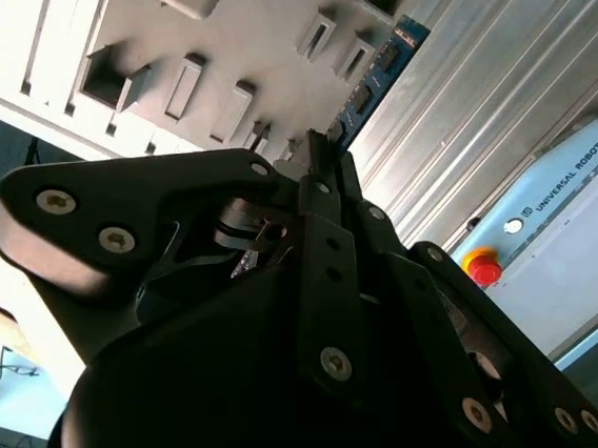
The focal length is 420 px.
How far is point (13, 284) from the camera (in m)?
0.076
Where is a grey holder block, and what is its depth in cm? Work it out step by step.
Pixel: (110, 87)
Opposite edges: (86, 62), (140, 92)
Apparent size = sqrt((140 - 86)**2 + (92 - 62)**2) = 62 px
Real size ~ 4.7 cm
Distance = focal length * real size / apparent size = 420 * 4.7 / 62 = 31.8 cm
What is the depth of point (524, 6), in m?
0.330
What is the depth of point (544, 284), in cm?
43.4
